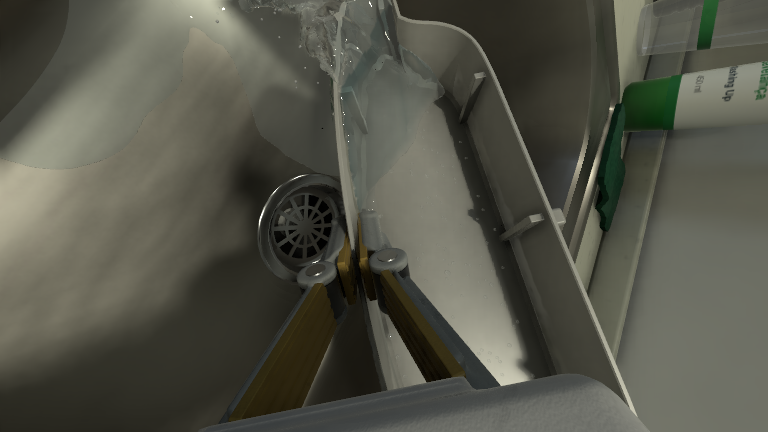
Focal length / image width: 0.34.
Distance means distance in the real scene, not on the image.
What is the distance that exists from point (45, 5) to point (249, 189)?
141mm

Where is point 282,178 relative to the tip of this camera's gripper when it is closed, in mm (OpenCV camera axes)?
(-75, -49, 86)

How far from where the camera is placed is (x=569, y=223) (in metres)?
0.26

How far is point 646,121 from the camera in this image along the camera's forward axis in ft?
1.11

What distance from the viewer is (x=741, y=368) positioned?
0.27m

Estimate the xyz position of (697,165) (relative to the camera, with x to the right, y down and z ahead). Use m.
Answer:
(0.393, -0.063, 0.360)

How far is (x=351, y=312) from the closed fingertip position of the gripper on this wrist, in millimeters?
172

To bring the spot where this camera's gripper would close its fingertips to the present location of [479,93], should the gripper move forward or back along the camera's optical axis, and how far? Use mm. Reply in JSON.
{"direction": "forward", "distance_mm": 20}

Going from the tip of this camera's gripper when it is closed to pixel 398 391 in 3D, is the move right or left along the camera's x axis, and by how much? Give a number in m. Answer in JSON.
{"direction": "right", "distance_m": 0.018}

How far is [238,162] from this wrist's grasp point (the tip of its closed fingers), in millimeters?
131

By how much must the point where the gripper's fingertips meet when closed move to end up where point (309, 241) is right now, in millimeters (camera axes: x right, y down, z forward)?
(-71, 15, 164)

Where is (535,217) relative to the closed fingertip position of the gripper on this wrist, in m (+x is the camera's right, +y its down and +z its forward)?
(0.094, -0.014, -0.021)

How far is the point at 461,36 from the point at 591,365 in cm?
19.9

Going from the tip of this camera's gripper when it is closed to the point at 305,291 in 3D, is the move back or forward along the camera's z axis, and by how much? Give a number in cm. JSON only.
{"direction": "back", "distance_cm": 5.8}

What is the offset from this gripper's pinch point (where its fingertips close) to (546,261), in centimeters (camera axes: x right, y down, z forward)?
(10.3, 0.9, -1.6)

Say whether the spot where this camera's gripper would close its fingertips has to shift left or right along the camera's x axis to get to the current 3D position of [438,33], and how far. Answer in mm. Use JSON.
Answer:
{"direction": "right", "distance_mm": 52}

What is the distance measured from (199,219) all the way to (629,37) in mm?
488

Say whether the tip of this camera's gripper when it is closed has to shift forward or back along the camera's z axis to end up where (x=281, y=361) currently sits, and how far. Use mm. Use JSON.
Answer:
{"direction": "back", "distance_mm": 86}

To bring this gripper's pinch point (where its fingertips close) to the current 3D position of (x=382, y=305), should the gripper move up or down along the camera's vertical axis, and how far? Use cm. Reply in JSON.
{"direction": "down", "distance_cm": 2.4}

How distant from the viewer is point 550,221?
0.14m
